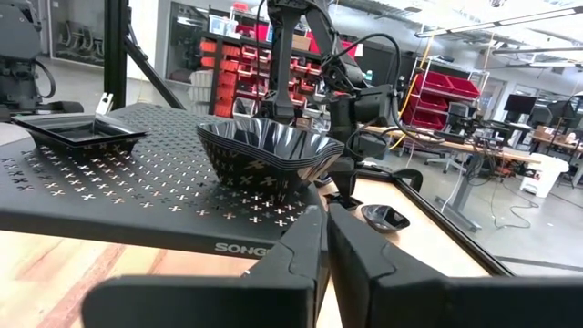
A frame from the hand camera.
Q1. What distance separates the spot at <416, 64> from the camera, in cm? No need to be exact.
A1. 500 cm

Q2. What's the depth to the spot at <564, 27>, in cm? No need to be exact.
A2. 449 cm

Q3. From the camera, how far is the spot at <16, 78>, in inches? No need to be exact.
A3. 26 in

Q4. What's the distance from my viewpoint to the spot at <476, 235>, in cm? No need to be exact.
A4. 267 cm

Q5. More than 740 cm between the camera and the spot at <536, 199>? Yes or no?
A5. No

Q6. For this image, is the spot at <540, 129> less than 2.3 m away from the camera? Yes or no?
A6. No

